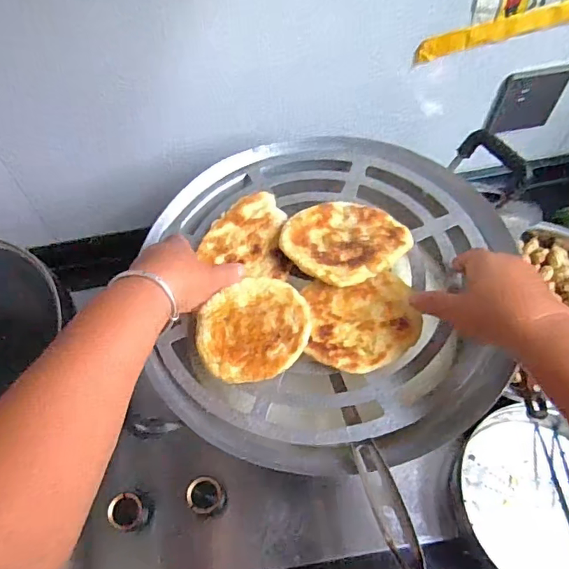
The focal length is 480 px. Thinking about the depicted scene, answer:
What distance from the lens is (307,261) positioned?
1.488 feet

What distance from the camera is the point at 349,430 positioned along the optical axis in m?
0.407

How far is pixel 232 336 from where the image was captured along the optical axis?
0.434m

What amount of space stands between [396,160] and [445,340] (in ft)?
0.718

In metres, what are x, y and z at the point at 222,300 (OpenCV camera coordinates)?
(-0.059, 0.017, 0.450)

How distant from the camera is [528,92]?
664mm

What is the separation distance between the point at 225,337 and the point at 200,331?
2.4 cm

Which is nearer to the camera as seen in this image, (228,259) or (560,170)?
(228,259)

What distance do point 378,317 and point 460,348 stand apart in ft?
0.256

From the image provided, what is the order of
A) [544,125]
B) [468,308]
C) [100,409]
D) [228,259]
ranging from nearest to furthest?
[100,409] < [468,308] < [228,259] < [544,125]

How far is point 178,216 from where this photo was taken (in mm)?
535

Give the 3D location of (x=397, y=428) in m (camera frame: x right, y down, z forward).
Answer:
(0.095, 0.123, 0.406)

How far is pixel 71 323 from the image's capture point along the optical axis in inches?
12.59

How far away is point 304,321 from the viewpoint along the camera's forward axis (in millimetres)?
434

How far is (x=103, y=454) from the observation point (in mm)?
289

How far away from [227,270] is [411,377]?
19.0 centimetres

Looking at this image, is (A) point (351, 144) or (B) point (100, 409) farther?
(A) point (351, 144)

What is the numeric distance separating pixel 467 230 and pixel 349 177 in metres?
0.137

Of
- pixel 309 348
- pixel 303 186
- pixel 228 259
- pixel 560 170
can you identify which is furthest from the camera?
pixel 560 170

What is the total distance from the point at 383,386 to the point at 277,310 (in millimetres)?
116

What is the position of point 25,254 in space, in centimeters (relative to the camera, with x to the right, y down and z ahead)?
(-29.0, -3.3, 52.7)

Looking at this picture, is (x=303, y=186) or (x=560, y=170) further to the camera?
(x=560, y=170)

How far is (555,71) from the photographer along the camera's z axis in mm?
651
